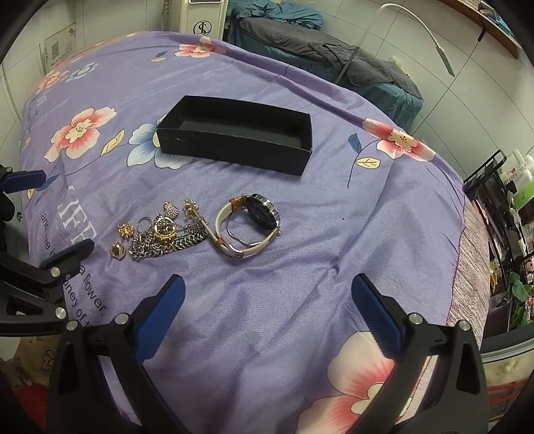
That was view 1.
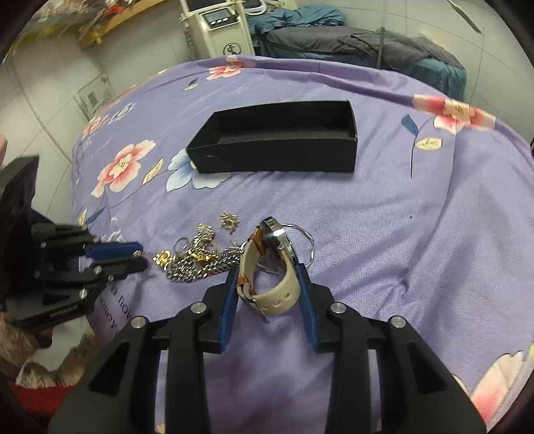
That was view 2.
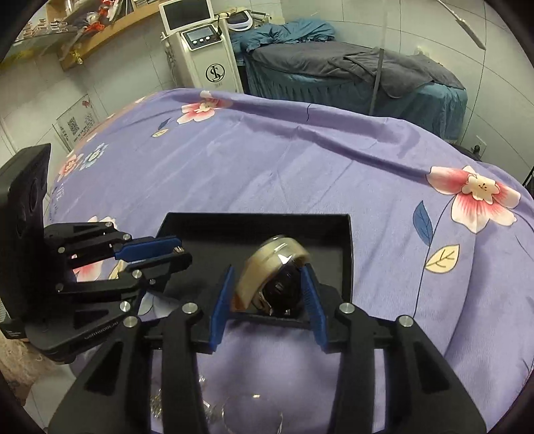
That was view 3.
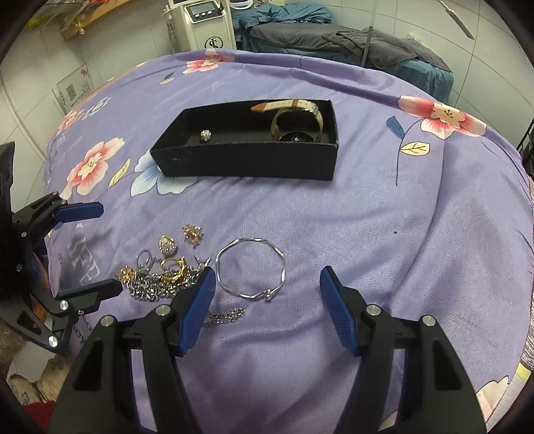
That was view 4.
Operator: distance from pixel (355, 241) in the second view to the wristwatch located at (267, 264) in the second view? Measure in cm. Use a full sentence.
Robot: The estimated distance from the wristwatch located at (267, 264) in the second view to pixel (355, 241) in the second view is 7.4cm.
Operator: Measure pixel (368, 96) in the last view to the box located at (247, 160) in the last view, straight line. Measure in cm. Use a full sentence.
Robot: A string stretched from pixel (368, 96) in the last view to the box located at (247, 160) in the last view would measure 25.6cm.
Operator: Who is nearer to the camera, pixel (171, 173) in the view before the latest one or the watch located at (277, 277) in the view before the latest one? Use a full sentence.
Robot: Comparing how far pixel (171, 173) in the view before the latest one and the watch located at (277, 277) in the view before the latest one are from the camera, the nearer is the watch located at (277, 277) in the view before the latest one.
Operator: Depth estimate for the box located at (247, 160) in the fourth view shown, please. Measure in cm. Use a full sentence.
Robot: In camera coordinates, the box located at (247, 160) in the fourth view shown has a depth of 18.7cm.
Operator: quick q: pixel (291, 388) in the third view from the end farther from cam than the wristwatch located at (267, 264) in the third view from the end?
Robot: No.
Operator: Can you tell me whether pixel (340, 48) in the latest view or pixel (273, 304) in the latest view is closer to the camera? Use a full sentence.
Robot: Looking at pixel (340, 48) in the latest view and pixel (273, 304) in the latest view, the camera sits closer to pixel (273, 304) in the latest view.
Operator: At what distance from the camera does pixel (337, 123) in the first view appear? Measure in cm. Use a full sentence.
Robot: Pixel (337, 123) in the first view is at a depth of 34.6cm.
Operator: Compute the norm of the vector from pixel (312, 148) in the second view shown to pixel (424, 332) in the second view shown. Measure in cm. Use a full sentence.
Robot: A string stretched from pixel (312, 148) in the second view shown to pixel (424, 332) in the second view shown would measure 18.4cm.
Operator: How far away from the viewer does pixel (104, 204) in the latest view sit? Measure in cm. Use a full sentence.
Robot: Looking through the camera, pixel (104, 204) in the latest view is about 21.4cm away.
